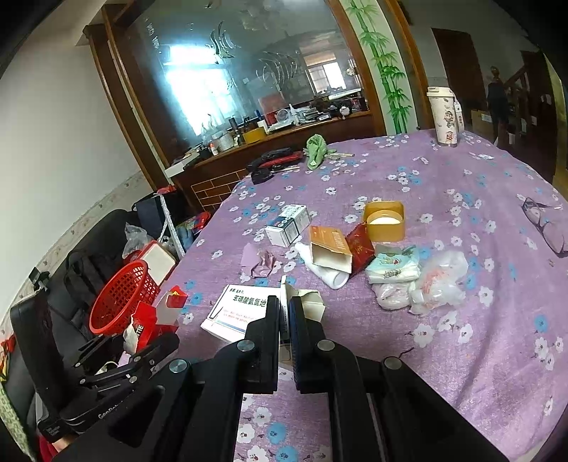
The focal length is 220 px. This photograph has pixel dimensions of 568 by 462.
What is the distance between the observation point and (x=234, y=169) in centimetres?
107.0

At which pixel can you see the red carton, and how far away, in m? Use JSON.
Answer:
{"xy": [146, 327], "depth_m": 0.151}

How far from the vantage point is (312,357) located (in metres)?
0.075

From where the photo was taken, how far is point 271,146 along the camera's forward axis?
3.031ft

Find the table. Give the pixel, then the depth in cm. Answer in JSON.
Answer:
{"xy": [426, 355], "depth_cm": 15.0}

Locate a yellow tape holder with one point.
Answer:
[385, 220]

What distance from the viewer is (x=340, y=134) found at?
827 mm

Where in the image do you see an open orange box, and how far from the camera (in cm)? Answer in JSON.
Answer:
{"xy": [330, 249], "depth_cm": 21.9}

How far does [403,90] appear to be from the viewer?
0.720 metres

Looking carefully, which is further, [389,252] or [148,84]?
[148,84]

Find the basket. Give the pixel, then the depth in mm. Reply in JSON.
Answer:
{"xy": [121, 299], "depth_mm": 447}

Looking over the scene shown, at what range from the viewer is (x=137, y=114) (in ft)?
3.700

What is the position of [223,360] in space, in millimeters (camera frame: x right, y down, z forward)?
(-21, 41, 69)

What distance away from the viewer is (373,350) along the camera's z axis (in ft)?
0.589

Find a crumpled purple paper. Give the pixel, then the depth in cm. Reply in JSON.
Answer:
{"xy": [261, 263], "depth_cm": 32.3}

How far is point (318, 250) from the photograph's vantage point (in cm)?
22.2

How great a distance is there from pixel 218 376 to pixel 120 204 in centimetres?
177.2

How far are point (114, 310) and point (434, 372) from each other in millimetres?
634

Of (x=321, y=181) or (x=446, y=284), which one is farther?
(x=321, y=181)

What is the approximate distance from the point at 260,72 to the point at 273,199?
0.838m

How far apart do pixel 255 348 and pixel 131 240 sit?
1.270m

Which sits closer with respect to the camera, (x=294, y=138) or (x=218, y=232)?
(x=218, y=232)

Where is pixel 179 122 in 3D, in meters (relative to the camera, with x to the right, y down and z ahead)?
(-0.685, -0.837, 1.193)
